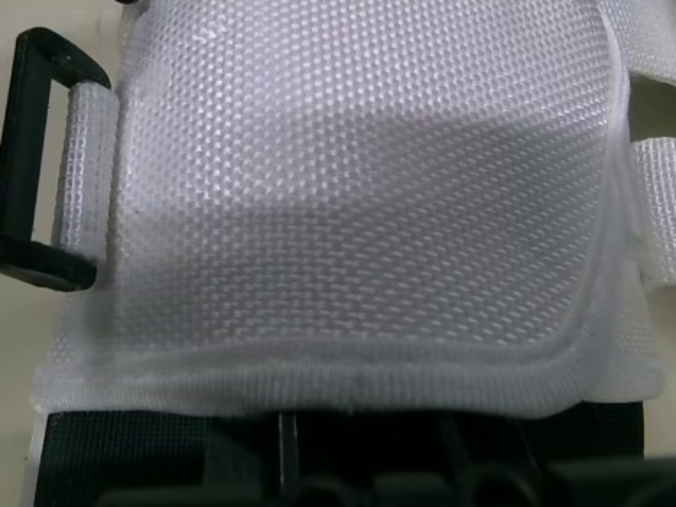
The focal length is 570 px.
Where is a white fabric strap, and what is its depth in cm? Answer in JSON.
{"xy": [85, 175], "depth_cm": 7.2}
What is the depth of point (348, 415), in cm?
6.5
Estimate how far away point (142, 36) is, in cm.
8.5
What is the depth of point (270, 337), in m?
0.066
